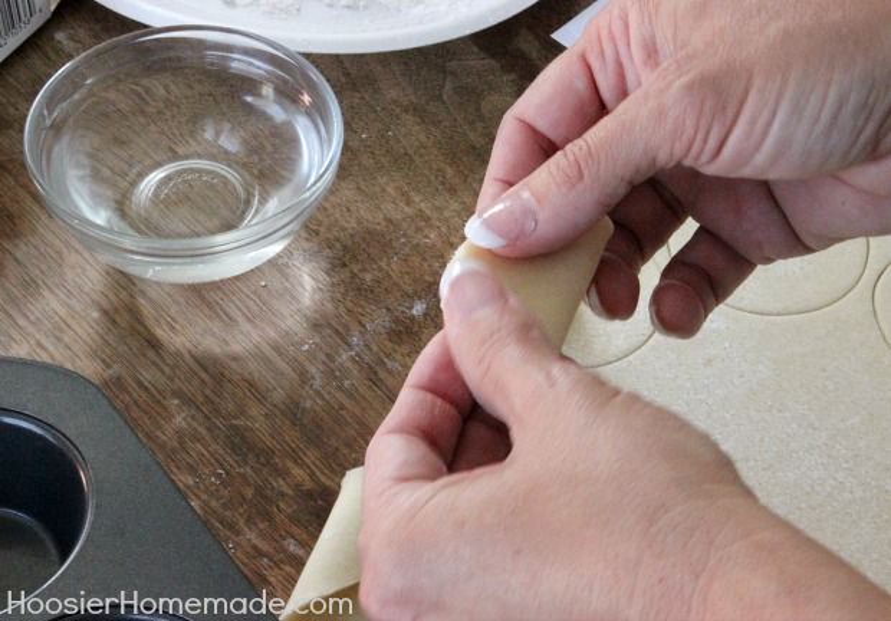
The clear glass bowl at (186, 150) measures 11.5 centimeters across.
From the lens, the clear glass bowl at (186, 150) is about 59.4 centimeters away.
